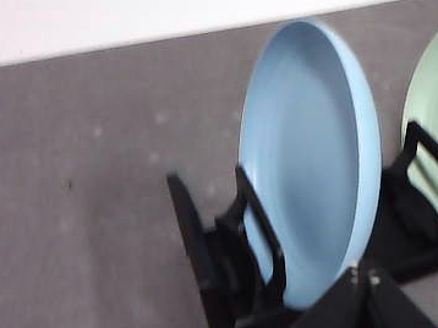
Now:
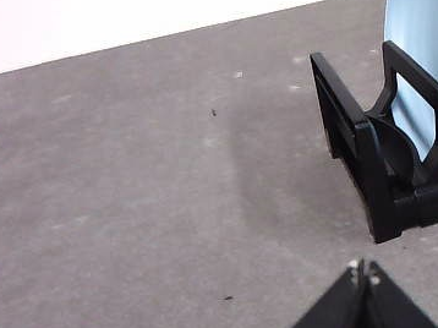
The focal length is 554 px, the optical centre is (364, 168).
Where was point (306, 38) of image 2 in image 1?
[171, 88]
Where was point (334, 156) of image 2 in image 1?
[187, 255]
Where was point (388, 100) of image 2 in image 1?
[239, 211]
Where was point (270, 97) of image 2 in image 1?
[131, 167]
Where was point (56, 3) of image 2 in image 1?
out of view
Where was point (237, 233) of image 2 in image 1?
out of view
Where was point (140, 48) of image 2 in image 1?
out of view
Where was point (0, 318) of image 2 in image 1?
out of view
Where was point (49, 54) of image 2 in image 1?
out of view
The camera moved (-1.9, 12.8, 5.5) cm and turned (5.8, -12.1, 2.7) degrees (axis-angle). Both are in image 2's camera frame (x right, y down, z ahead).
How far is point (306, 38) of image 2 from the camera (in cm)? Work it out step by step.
Match in image 1: (171, 88)
Lens distortion: small
Without the rotation = (171, 88) rotated by (-5.8, 12.1, -2.7) degrees = (294, 153)
Disparity in y = 153 − 38 = 115 px
Pixels from centre = 153 − 168 = -15 px
Depth = (focal length × move down − pixels from centre × move ahead) ÷ disparity = (554 × 12.8 − (-15) × 5.5) ÷ 115 = (7091.2 − (-82.5)) ÷ 115 = 7173.7 ÷ 115 = 62.4 cm
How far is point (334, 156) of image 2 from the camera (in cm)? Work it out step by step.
Match in image 1: (187, 255)
Lens distortion: small
Without the rotation = (187, 255) rotated by (-5.8, 12.1, -2.7) degrees = (313, 314)
Disparity in y = 314 − 156 = 158 px
Pixels from centre = 314 − 168 = 146 px
Depth = (focal length × move down − pixels from centre × move ahead) ÷ disparity = (554 × 12.8 − 146 × 5.5) ÷ 158 = (7091.2 − 803) ÷ 158 = 6288.2 ÷ 158 = 39.8 cm
